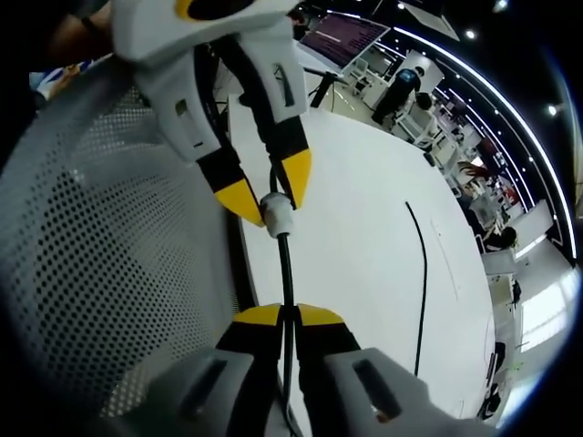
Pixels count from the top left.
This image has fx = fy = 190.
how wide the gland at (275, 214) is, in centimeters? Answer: 1.9 centimeters
